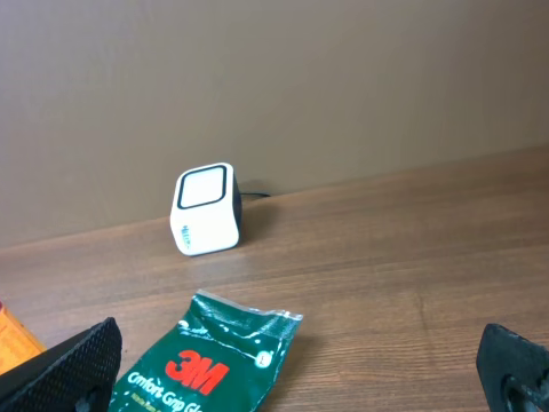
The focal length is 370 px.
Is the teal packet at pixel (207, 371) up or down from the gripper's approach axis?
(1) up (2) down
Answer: (2)
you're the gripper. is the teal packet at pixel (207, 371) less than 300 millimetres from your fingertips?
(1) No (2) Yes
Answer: (2)
